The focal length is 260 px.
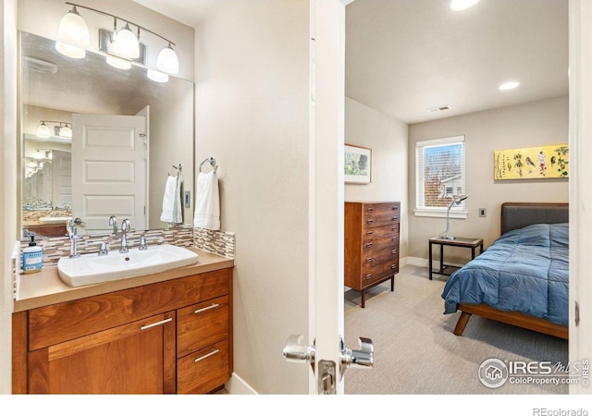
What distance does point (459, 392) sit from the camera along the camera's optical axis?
163 centimetres

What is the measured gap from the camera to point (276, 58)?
53.0 inches

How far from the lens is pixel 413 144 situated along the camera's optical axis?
4.46 m

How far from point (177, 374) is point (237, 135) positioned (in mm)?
1370

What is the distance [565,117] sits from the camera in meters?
3.09

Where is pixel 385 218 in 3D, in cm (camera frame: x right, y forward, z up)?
(107, 313, -13)

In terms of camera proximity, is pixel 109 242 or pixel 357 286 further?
pixel 357 286

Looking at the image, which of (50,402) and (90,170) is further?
(90,170)

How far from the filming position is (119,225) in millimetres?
1743

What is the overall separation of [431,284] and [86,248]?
3787 mm

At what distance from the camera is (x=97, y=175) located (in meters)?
1.67

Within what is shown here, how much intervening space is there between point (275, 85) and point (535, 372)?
2.63 meters

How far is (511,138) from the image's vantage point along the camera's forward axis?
3.53m

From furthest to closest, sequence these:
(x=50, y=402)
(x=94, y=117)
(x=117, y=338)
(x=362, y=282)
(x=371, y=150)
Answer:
(x=371, y=150), (x=362, y=282), (x=94, y=117), (x=117, y=338), (x=50, y=402)

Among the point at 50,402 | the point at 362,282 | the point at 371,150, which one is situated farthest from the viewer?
the point at 371,150

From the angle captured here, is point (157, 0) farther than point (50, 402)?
Yes

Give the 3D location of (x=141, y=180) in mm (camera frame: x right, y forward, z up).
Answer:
(-1080, 1827, 190)

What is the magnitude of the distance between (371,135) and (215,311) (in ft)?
10.1

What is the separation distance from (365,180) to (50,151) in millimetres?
3105

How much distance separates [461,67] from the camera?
8.00ft

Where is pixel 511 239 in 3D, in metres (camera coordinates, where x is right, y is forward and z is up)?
(2.54, 3.10, -0.38)

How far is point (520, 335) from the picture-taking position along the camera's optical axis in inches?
90.1

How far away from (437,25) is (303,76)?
4.39 ft
